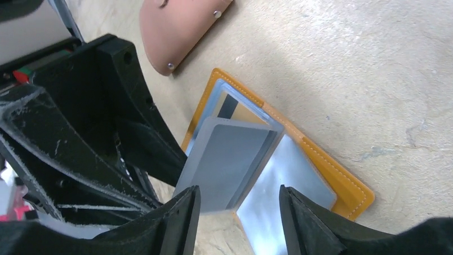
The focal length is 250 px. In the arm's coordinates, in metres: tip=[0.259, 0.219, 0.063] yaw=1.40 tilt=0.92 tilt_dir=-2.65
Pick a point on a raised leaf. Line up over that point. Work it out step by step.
Raised leaf: at (231, 158)
Going straight down, the gripper lands at: (278, 183)
Offset right in the picture ≈ -0.019 m
Offset up in the picture ≈ 0.020 m
Picture right, in the arm's axes = (cos(yaw), sin(yaw)) = (cos(1.40), sin(1.40)) = (0.170, 0.985)
Picture up, in the arm's axes = (-sin(yaw), cos(yaw)) = (-0.985, 0.170)
Move = offset right * picture right + offset up * picture up = -0.019 * (0.170, 0.985) + 0.020 * (-0.985, 0.170) = (-0.023, -0.015) m
Goal = tip + move = (0.259, 0.219) + (-0.023, -0.015) = (0.236, 0.204) m
Length of the move = sqrt((-0.023)^2 + (-0.015)^2) = 0.027 m
Lined up already (within 0.02 m)? 0.027 >= 0.02, so no
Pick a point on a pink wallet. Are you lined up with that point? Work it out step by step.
Pink wallet: at (175, 27)
Going straight down, the gripper lands at: (278, 183)
Offset right in the picture ≈ -0.096 m
Offset up in the picture ≈ 0.132 m
Picture right, in the arm's axes = (cos(yaw), sin(yaw)) = (cos(1.40), sin(1.40)) = (0.170, 0.985)
Picture up, in the arm's axes = (-sin(yaw), cos(yaw)) = (-0.985, 0.170)
Move = offset right * picture right + offset up * picture up = -0.096 * (0.170, 0.985) + 0.132 * (-0.985, 0.170) = (-0.146, -0.072) m
Goal = tip + move = (0.259, 0.219) + (-0.146, -0.072) = (0.113, 0.147) m
Length of the move = sqrt((-0.146)^2 + (-0.072)^2) = 0.163 m
Lined up (within 0.02 m)? 0.163 >= 0.02, so no
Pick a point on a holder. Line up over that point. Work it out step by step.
Holder: at (338, 176)
Going straight down, the gripper lands at: (278, 183)
Offset right in the picture ≈ 0.044 m
Offset up in the picture ≈ 0.011 m
Picture right, in the arm's axes = (cos(yaw), sin(yaw)) = (cos(1.40), sin(1.40)) = (0.170, 0.985)
Picture up, in the arm's axes = (-sin(yaw), cos(yaw)) = (-0.985, 0.170)
Move = offset right * picture right + offset up * picture up = 0.044 * (0.170, 0.985) + 0.011 * (-0.985, 0.170) = (-0.003, 0.045) m
Goal = tip + move = (0.259, 0.219) + (-0.003, 0.045) = (0.256, 0.264) m
Length of the move = sqrt((-0.003)^2 + 0.045^2) = 0.045 m
Lined up already (within 0.02 m)? 0.045 >= 0.02, so no
